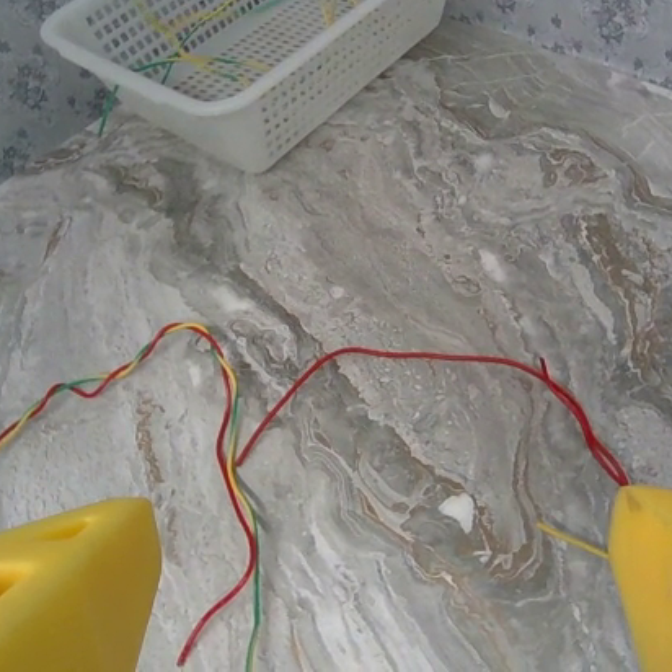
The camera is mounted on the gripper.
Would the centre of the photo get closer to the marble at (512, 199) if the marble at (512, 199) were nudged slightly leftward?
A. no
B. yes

B

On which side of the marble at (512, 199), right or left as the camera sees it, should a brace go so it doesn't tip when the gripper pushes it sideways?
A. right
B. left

A

